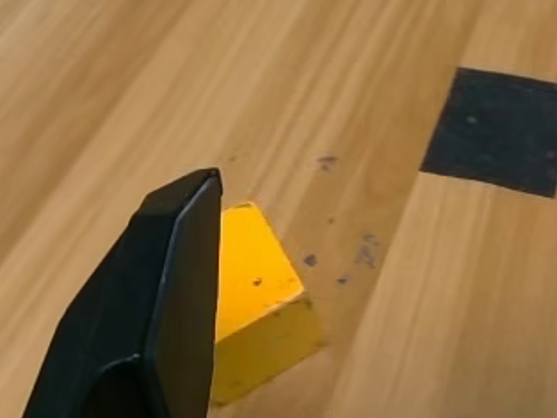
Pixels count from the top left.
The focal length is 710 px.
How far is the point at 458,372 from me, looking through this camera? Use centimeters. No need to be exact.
21cm

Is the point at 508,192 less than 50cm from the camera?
yes

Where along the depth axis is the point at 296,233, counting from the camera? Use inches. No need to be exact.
10in

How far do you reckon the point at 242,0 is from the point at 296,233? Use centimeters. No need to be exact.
14cm

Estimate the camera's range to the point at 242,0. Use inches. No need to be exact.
13in

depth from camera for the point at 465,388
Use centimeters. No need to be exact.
21cm

